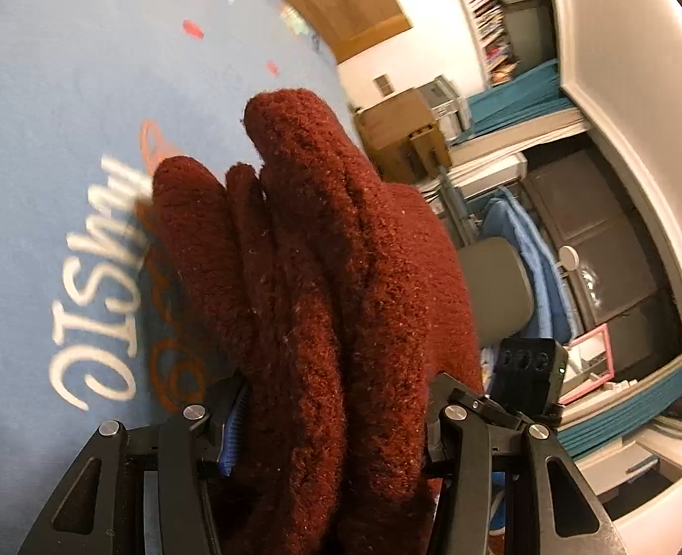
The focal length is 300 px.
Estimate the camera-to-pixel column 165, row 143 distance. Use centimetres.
approx. 19 cm
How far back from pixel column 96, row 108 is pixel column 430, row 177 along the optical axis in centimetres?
approx. 187 cm
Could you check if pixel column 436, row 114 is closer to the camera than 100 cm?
no
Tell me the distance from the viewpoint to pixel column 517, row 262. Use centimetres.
approx. 108 cm
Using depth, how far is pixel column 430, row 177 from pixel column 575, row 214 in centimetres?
approx. 128 cm
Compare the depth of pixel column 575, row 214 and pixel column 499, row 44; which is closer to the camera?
pixel column 499, row 44
